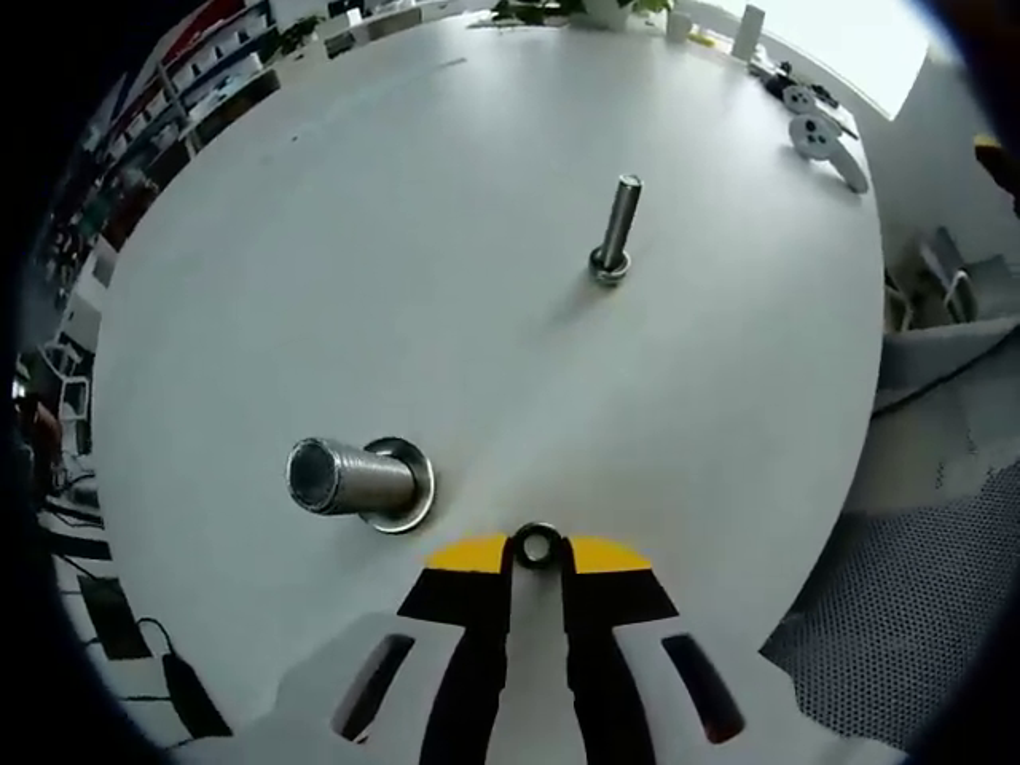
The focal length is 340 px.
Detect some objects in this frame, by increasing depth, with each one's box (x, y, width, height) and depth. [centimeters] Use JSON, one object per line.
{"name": "silver metal bolt", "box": [287, 438, 148, 96], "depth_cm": 9.6}
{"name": "silver metal bolt", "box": [590, 175, 52, 109], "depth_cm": 14.6}

